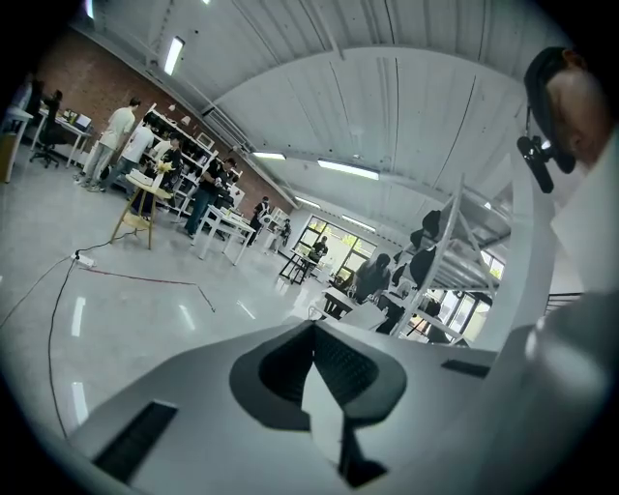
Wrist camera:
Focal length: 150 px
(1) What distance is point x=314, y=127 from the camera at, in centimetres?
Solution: 210.4
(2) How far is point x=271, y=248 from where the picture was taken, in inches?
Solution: 192.2
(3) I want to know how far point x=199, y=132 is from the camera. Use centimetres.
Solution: 260.5
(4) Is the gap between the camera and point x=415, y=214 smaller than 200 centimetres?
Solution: no
